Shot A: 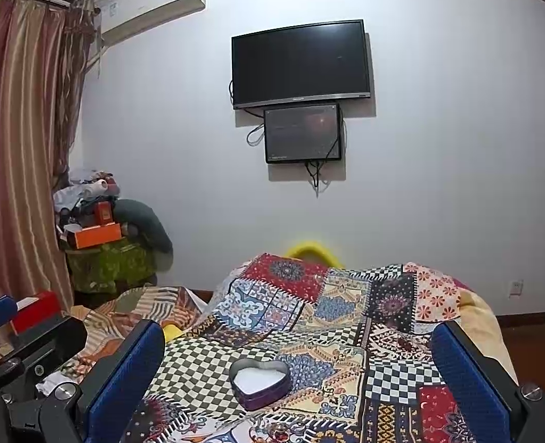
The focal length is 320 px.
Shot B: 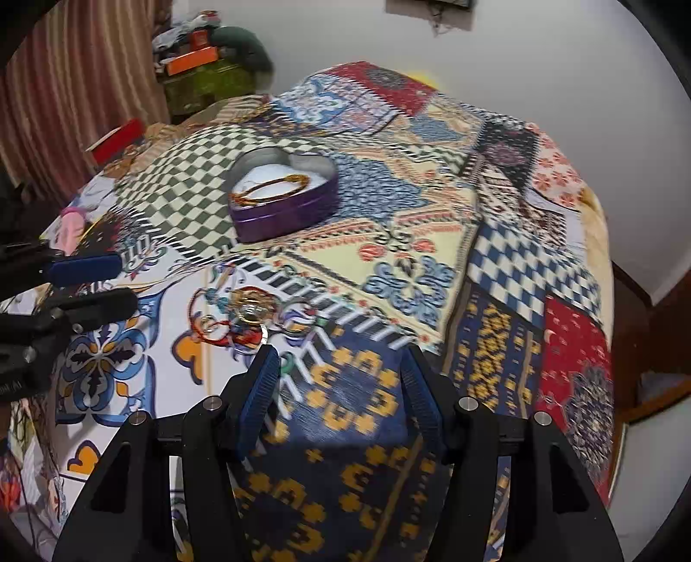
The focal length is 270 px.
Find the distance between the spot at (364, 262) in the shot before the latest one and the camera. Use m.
1.66

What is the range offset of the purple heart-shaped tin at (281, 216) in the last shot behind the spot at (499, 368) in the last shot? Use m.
0.05

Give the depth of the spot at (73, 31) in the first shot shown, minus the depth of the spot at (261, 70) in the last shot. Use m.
0.50

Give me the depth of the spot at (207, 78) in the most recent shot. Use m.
1.02

